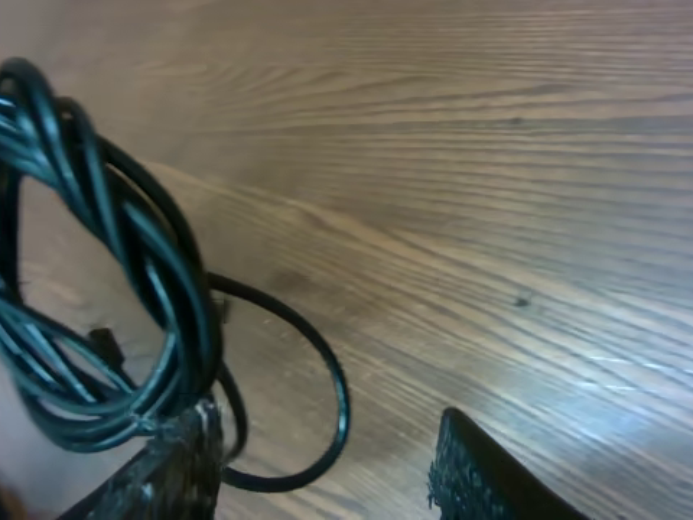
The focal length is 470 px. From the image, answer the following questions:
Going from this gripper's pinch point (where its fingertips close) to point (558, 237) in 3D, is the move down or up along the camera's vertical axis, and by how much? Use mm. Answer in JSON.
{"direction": "up", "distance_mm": 47}

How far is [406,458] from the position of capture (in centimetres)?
26.9

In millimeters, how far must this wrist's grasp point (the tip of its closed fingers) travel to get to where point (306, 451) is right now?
225

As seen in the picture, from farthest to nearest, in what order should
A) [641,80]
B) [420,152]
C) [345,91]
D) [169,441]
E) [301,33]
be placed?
[301,33] → [345,91] → [420,152] → [641,80] → [169,441]

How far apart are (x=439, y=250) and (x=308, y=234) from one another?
0.349ft

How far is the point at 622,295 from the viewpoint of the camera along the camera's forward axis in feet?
0.794

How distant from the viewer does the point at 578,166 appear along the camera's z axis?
274mm

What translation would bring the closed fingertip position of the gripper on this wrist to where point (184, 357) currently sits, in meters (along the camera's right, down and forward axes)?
(-0.040, -0.009, 0.027)

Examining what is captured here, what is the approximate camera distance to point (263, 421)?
1.064 ft

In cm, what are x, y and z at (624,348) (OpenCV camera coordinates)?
(13.7, 4.4, 23.4)

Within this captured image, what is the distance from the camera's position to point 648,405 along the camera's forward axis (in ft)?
0.729

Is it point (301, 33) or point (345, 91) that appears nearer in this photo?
point (345, 91)

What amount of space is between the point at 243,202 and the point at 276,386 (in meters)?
0.163

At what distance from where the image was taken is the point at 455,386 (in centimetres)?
26.8

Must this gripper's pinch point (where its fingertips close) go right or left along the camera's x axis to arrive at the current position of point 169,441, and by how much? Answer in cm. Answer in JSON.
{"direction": "left", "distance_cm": 2.6}

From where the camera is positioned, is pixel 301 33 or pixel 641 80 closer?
pixel 641 80

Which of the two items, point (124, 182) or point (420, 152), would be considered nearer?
point (124, 182)

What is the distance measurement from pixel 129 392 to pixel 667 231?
0.257 m

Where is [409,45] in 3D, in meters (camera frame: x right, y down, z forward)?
(0.049, -0.169, 0.368)

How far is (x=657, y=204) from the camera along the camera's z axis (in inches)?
9.74

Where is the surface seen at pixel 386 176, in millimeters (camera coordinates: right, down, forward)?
(28, -60, 338)

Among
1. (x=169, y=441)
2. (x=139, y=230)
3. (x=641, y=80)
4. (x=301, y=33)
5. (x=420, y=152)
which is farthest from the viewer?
(x=301, y=33)

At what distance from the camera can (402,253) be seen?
1.025ft

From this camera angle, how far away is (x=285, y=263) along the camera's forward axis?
359mm

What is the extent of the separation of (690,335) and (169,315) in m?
0.233

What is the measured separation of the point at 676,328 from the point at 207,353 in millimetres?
220

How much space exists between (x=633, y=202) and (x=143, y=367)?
381 mm
